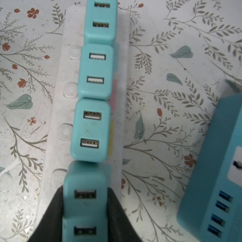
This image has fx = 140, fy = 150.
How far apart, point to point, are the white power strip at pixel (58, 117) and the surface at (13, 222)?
12.2 centimeters.
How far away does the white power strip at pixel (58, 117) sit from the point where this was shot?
12.8 centimeters.
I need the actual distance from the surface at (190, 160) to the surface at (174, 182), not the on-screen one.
3.3 centimeters.
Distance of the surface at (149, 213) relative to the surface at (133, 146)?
7.1 centimeters.
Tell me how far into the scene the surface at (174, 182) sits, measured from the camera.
18.2 centimeters.
